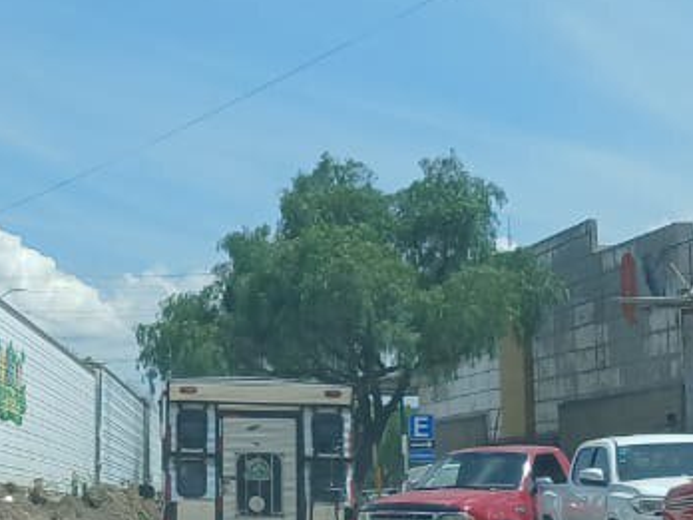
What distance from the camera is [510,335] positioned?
51.9 metres

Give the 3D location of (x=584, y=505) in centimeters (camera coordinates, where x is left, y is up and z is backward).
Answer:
(-264, -277, -2280)

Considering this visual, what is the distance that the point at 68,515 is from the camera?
29.0m

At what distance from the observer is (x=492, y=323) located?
49.6 m

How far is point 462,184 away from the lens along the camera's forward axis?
54831mm

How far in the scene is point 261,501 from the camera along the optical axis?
63.9 feet

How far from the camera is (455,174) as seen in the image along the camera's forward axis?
181ft

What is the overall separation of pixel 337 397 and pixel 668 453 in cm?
471

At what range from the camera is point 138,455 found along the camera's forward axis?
53.4 meters

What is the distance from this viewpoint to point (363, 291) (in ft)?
162

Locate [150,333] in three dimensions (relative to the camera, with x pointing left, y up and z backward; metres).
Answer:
(6.05, -2.29, -59.81)

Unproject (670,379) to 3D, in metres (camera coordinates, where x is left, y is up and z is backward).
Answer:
(-7.01, -2.61, -44.46)

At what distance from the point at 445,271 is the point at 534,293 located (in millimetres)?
3812

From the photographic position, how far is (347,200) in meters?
54.3
